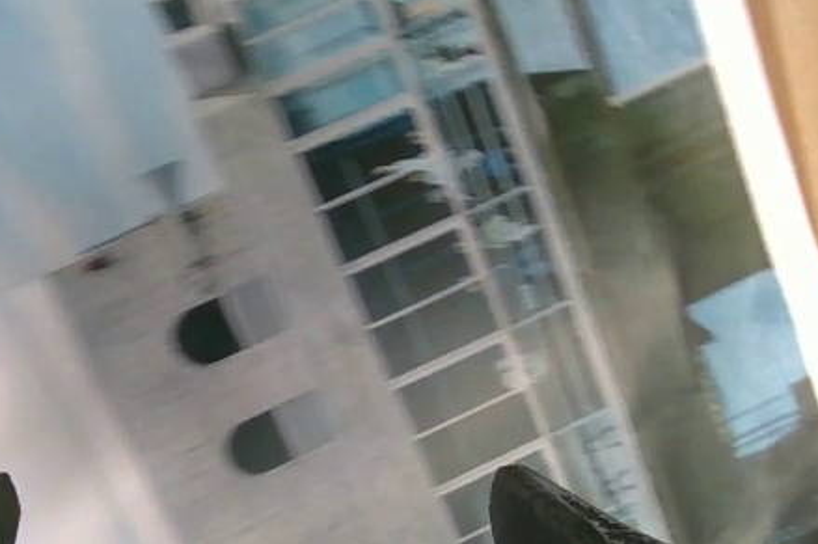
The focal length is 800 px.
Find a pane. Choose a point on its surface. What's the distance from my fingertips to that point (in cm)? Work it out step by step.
Where the fingertips would meet: pixel (253, 486), depth ≈ 14.8 cm
Pane: pixel (494, 431), depth ≈ 23.8 cm
Ahead = object depth - fingertip depth = 23.8 - 14.8 = 9.0 cm
Right of the fingertips ≈ 6.7 cm
Down from the fingertips ≈ -0.1 cm
Total distance = √(ahead² + right² + down²) = √(9.0² + 6.7² + (-0.1)²) = 11.2 cm
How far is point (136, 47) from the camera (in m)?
0.20
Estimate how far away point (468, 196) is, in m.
0.23
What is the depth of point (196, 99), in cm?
20.9
